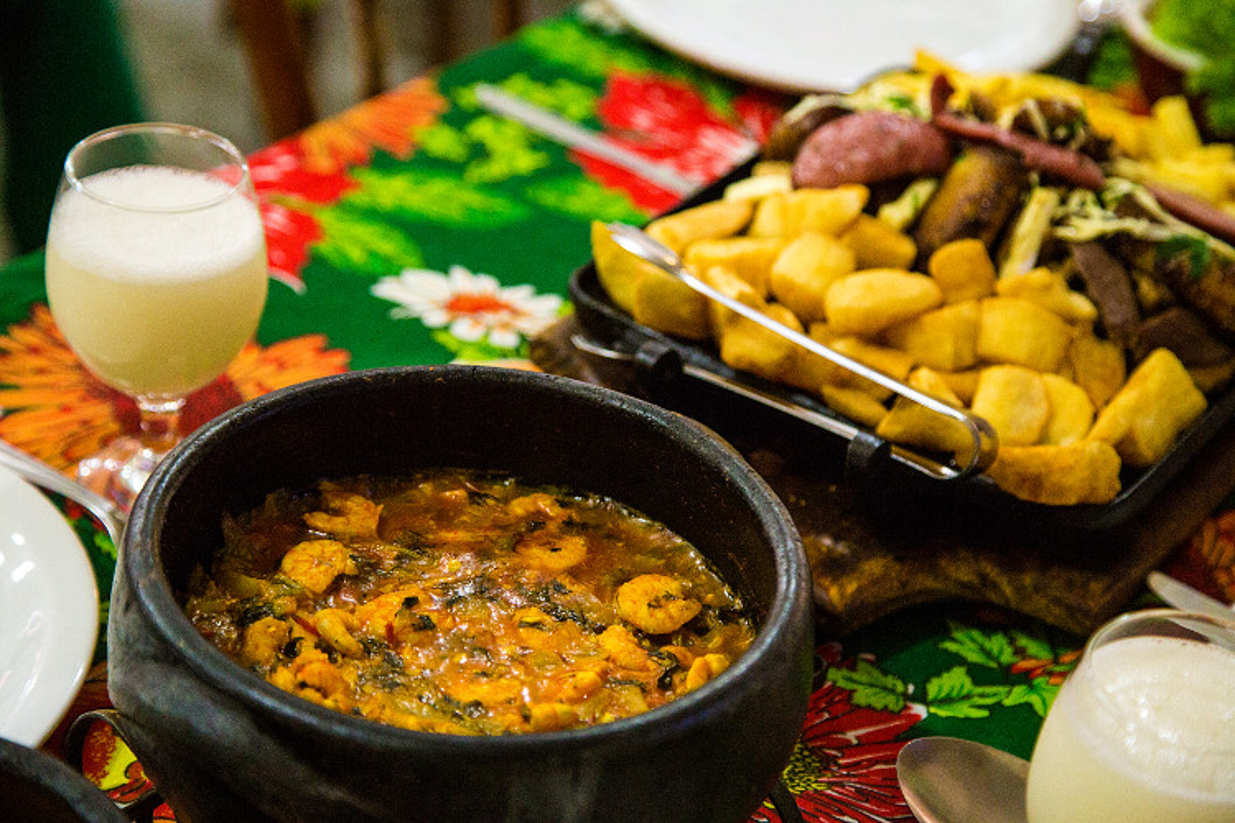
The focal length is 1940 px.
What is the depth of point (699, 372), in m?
0.799
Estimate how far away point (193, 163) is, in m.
0.802
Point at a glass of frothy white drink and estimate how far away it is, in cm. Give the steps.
Position in the image: (155, 275)
Edge pixels: (125, 506), (165, 124)
Size in the image = √((165 - 125)² + (506 - 124)²) = 384 px
Physical size ≈ 15.3 cm
Distance from the camera = focal length × physical size / size in the image = 1940 × 15.3 / 384 = 77.3 cm
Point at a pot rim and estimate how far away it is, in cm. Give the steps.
Position in the image: (387, 734)
Edge pixels: (125, 571), (807, 581)
Size in the image = √((807 - 125)² + (581 - 571)²) = 682 px
Physical size ≈ 19.4 cm
Distance from the camera = focal length × physical size / size in the image = 1940 × 19.4 / 682 = 55.2 cm
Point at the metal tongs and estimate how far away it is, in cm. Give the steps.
Position in the image: (817, 348)
Edge pixels: (606, 226), (988, 466)
Size in the image = √((988 - 606)² + (466 - 226)²) = 451 px
Physical size ≈ 17.8 cm
Distance from the camera = focal length × physical size / size in the image = 1940 × 17.8 / 451 = 76.6 cm
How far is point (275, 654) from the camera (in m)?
0.583
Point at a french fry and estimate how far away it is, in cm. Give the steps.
Position in the image: (1059, 473)
Edge pixels: (987, 471), (1118, 474)
Size in the image = √((1118 - 987)² + (474 - 471)²) = 131 px
Physical size ≈ 5.1 cm
Distance from the camera = focal length × physical size / size in the image = 1940 × 5.1 / 131 = 75.5 cm
